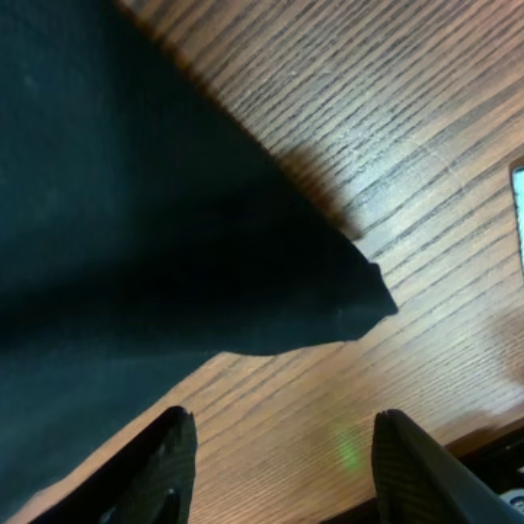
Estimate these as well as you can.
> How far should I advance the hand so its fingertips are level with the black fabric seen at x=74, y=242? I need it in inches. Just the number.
2
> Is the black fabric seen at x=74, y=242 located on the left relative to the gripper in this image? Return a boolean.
True
